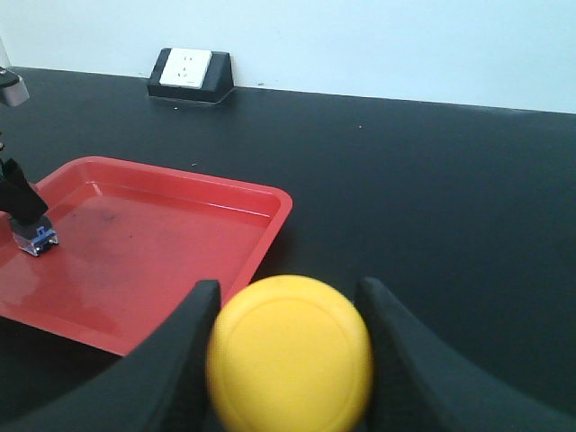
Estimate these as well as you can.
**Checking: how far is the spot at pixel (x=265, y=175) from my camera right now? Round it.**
64 centimeters

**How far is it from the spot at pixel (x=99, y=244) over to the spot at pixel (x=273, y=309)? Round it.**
48 centimeters

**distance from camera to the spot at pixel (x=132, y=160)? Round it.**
69 centimeters

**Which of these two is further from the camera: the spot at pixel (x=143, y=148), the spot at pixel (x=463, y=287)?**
the spot at pixel (x=143, y=148)

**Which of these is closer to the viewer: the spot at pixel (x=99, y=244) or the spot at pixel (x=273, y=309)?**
the spot at pixel (x=273, y=309)

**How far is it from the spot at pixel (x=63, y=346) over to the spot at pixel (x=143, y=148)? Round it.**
38 centimeters

